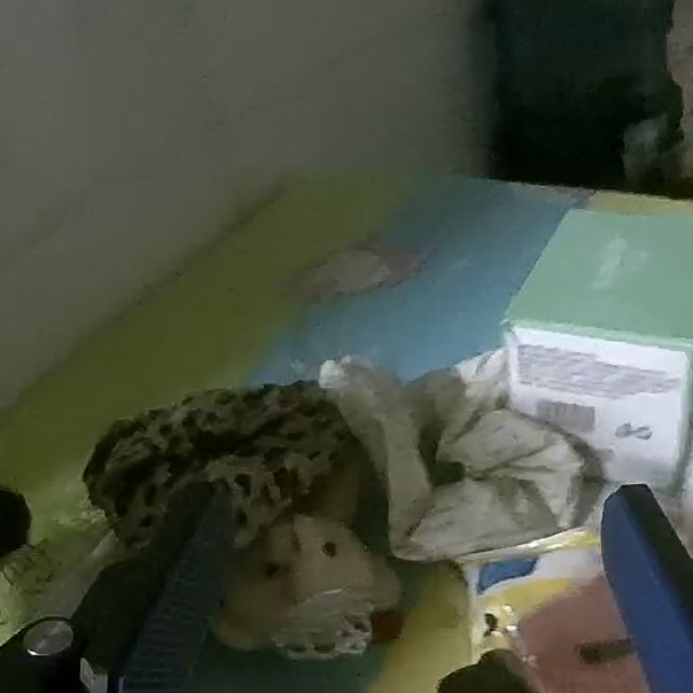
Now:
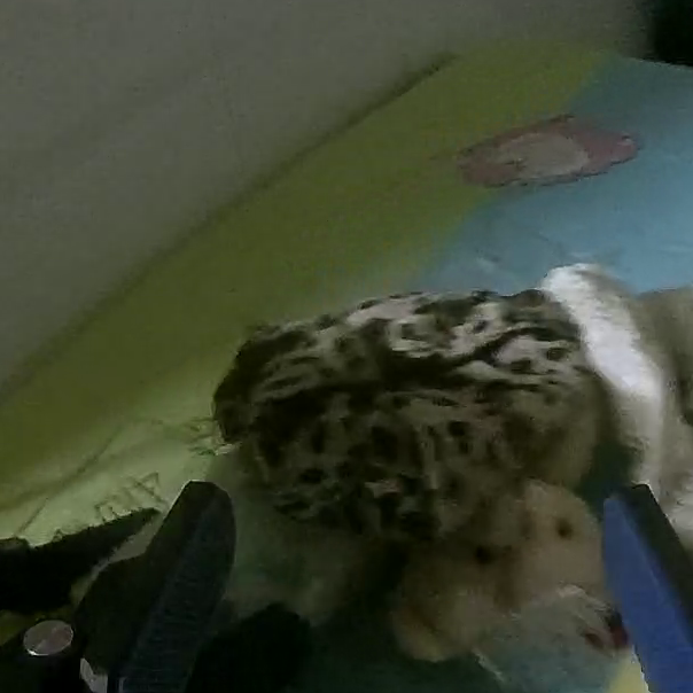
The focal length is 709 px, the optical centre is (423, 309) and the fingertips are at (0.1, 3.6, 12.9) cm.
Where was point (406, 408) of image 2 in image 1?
[206, 467]
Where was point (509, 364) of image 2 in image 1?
[287, 434]
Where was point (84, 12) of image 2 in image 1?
out of view
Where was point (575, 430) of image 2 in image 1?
[341, 478]
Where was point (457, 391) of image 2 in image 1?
[251, 457]
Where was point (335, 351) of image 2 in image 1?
[160, 434]
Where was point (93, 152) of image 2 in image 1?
out of view
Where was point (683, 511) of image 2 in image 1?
[425, 531]
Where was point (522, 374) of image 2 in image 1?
[295, 441]
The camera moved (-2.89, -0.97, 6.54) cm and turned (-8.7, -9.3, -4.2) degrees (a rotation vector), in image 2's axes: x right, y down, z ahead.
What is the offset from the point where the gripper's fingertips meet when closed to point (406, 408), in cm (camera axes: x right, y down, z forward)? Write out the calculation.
In image 1: (206, 467)
Lens distortion: too large to triangulate
Estimated depth ≈ 14.1 cm
Right of the camera = (x − centre x) × depth ÷ focal length = (406 − 423) × 14.1 ÷ 709 = -0.3 cm
Down from the camera = (y − centre y) × depth ÷ focal length = (408 − 309) × 14.1 ÷ 709 = 2.0 cm
From the fingertips = (right, down, depth) − fingertips = (-0.3, 2.0, 14.1) − (0.1, 3.6, 12.9) = (-0.4, -1.6, 1.2) cm
Between the fingers? no
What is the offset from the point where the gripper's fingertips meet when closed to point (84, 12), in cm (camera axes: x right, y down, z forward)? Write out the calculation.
In image 1: out of view, so can't triangulate
Estimated depth ≈ 24.8 cm
Right of the camera ≈ -13.9 cm
Down from the camera ≈ -12.2 cm
From the fingertips = (right, down, depth) − fingertips = (-13.9, -12.2, 24.8) − (0.1, 3.6, 12.9) = (-14.0, -15.8, 11.9) cm
Between the fingers? no
